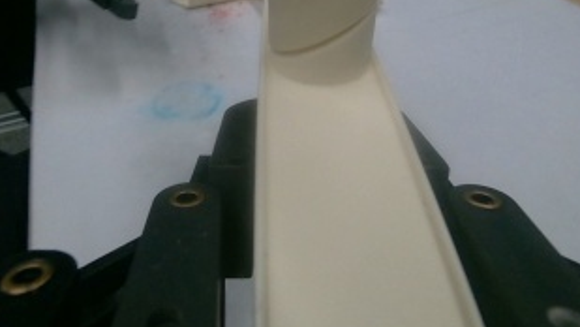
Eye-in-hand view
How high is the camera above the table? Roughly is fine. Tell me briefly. It's 19 cm up.
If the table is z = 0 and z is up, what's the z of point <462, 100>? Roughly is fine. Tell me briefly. It's 0 cm up.
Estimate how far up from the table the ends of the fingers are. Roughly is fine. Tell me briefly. I'd estimate 11 cm.
